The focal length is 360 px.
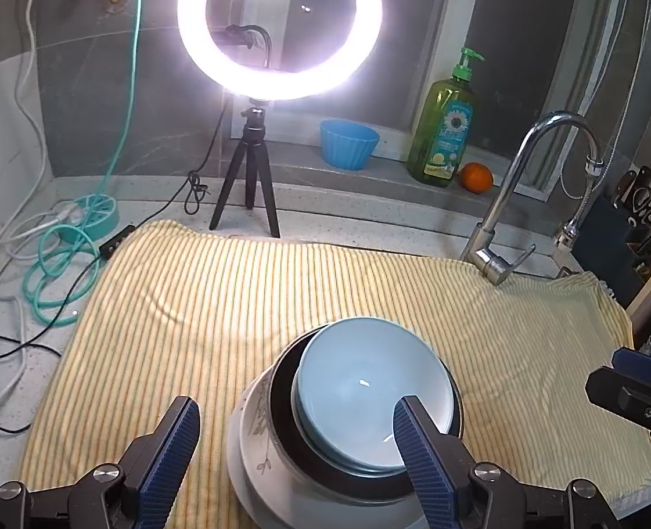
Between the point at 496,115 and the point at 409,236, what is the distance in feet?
1.311

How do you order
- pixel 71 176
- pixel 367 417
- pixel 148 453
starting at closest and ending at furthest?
pixel 148 453, pixel 367 417, pixel 71 176

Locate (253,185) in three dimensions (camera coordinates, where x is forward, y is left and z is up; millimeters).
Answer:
(592, 120, 136)

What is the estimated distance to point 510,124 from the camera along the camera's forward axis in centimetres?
75.0

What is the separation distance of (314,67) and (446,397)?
1.407 feet

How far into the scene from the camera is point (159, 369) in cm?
32.4

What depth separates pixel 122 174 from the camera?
586 mm

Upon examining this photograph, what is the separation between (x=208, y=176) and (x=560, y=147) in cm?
83.3

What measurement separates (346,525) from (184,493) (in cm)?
14.0

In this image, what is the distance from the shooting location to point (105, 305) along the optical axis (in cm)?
36.2

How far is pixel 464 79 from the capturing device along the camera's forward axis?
0.564m

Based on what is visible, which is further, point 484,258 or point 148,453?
point 484,258

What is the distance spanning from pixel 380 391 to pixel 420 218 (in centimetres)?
51.8

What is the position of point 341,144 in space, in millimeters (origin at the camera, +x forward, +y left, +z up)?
(611, -30, 214)

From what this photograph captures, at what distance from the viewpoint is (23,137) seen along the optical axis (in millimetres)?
431

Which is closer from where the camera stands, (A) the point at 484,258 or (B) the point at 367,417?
(B) the point at 367,417

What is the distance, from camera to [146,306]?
378 mm

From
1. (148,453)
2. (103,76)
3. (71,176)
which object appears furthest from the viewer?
(71,176)

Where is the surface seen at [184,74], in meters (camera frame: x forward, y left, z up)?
(0.491, 0.218, 0.317)

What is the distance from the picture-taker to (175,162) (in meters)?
0.589

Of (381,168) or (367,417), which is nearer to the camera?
(367,417)

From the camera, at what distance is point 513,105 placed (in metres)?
0.715

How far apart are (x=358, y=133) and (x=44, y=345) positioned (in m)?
0.640
